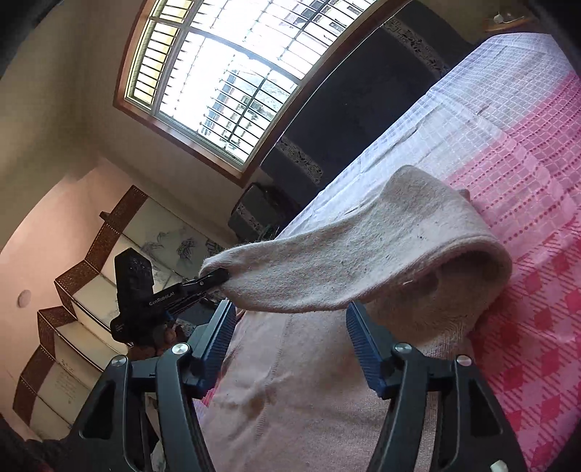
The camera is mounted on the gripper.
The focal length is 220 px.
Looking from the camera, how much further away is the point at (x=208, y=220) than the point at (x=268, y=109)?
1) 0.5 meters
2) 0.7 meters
2) 0.7 meters
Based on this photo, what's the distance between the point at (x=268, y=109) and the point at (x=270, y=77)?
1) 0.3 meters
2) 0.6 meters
1) 0.3 meters
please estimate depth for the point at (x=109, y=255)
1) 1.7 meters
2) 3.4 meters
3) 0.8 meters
1) 1.7 meters
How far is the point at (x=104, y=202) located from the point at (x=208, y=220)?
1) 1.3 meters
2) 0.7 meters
1) 1.3 meters
